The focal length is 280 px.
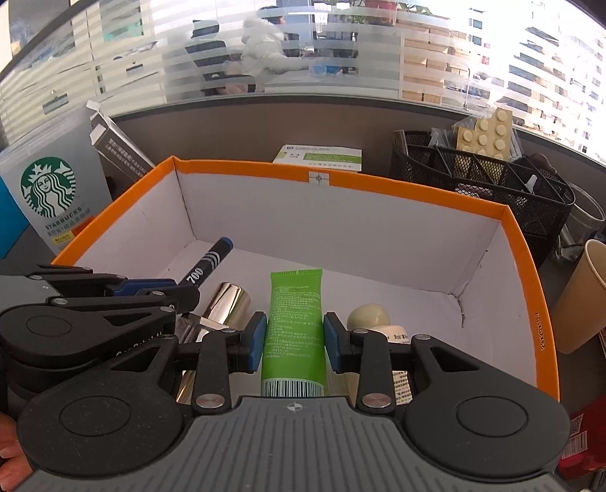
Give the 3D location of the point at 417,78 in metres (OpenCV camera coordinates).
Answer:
(0.134, -0.183, 0.238)

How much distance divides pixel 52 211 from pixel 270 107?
280 millimetres

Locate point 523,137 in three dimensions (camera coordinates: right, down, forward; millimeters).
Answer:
(273, -134, 229)

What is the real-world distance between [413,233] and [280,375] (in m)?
0.148

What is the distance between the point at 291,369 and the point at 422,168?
0.184 m

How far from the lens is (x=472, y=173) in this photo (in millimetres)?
238

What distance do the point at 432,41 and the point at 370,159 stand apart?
16.1 cm

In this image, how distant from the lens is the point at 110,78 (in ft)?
0.969

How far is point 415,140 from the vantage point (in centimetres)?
25.9

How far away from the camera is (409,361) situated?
82 mm

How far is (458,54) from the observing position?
0.669 feet

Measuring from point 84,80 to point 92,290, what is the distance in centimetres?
39.7

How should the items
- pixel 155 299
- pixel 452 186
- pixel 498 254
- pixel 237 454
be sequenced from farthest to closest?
pixel 452 186
pixel 498 254
pixel 155 299
pixel 237 454

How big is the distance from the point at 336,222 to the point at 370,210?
3.1cm

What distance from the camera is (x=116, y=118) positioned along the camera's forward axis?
33.5cm

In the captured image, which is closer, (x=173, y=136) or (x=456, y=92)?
(x=456, y=92)

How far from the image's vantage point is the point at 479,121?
23.5 centimetres

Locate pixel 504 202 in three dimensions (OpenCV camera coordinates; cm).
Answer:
(18.3, -4.2, 19.1)

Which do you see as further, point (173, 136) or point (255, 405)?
point (173, 136)

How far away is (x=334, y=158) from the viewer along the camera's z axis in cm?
28.9

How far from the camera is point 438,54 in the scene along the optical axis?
0.212 m

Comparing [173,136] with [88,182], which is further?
[173,136]

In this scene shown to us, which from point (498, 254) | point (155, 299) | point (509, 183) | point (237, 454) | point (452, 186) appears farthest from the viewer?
point (509, 183)
